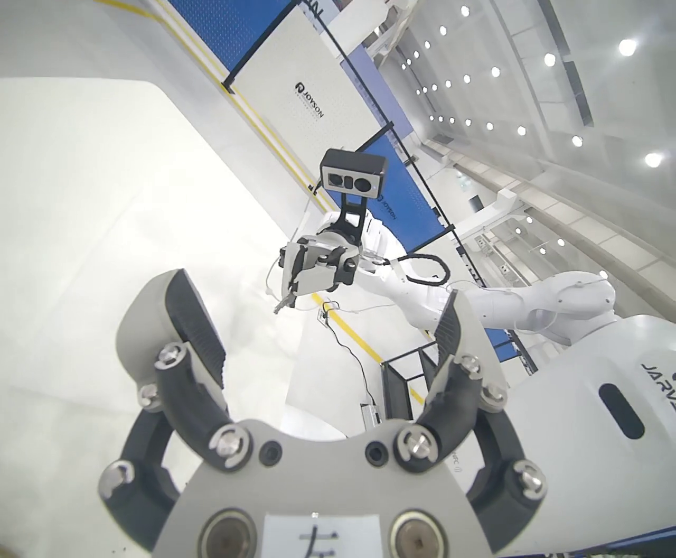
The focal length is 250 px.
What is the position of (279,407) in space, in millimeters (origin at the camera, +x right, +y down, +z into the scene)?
(-82, 208, 416)

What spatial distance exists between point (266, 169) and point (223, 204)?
8.010 feet

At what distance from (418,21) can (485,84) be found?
2390 mm

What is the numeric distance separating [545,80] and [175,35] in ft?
18.783

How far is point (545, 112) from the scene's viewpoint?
4.381m

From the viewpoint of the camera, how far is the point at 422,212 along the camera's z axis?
3.416m

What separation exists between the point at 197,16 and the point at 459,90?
6292 mm

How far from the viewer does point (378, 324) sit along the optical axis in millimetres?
3157

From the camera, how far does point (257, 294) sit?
0.498 metres

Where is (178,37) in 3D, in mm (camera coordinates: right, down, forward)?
(-1495, -2430, 2311)

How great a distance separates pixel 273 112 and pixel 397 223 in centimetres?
207.5

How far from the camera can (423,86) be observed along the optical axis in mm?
6684

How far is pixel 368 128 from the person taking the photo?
2.799m

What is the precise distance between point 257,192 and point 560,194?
19.707 ft

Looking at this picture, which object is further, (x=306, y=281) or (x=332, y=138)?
(x=332, y=138)

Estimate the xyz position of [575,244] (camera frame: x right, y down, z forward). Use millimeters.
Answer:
(4527, -676, 4369)

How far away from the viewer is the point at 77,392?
0.708 feet

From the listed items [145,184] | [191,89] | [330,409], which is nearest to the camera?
[145,184]

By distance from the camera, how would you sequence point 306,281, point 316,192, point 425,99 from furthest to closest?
point 425,99
point 316,192
point 306,281

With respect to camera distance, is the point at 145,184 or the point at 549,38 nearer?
the point at 145,184

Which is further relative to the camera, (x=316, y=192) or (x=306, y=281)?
(x=316, y=192)

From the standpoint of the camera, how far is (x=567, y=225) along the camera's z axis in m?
4.386

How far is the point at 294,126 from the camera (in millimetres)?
2872
